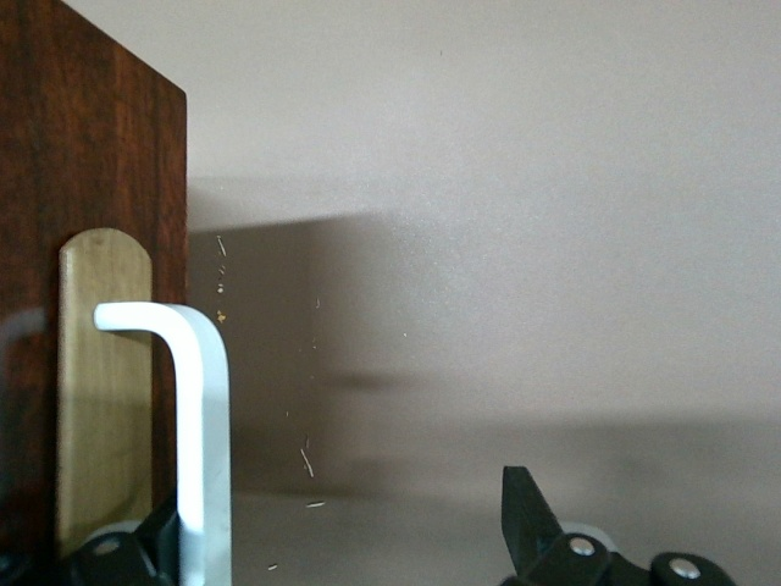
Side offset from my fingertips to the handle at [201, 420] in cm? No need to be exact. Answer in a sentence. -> The lateral move that lines the hand up with the handle at [201, 420] is 4 centimeters left.
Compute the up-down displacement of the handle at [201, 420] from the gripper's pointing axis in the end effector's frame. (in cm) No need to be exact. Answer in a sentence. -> Seen from the wrist camera, the handle at [201, 420] sits off the gripper axis vertically, at 4 centimeters up.
